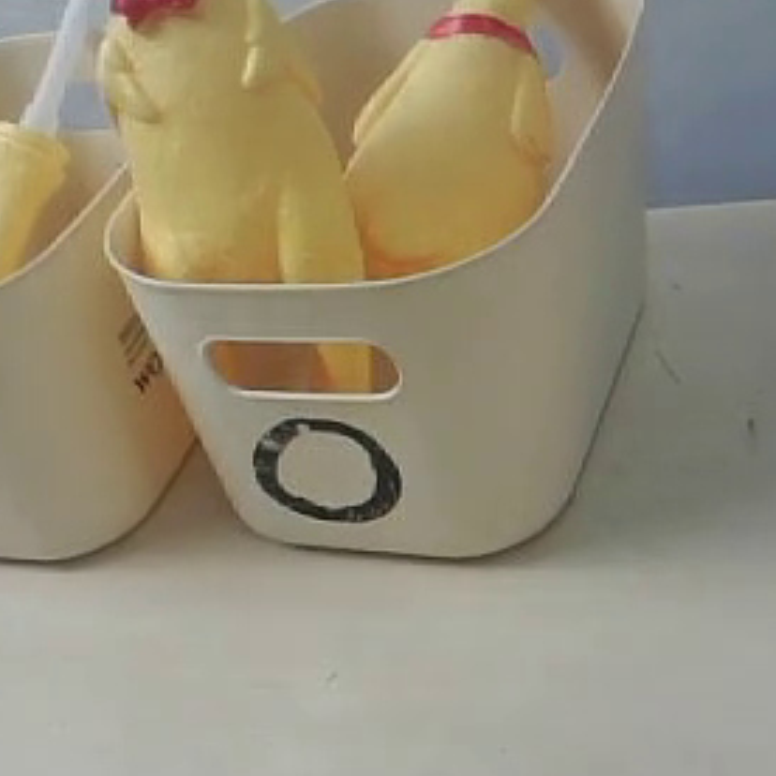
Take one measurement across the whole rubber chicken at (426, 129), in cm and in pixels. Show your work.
True size ≈ 8.4 cm
Edge pixels: (355, 139), (553, 113)
Size in pixels = √((553 - 355)² + (139 - 113)²) = 200 px
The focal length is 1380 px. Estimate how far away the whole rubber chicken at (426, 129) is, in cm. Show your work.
Distance = focal length · true size / size in pixels = 1380 · 8.4 / 200 = 58.0 cm
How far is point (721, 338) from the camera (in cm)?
62.5
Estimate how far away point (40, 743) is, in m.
0.546
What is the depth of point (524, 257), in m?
0.470
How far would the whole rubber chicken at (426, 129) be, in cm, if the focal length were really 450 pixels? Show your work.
Distance = focal length · true size / size in pixels = 450 · 8.4 / 200 = 18.9 cm
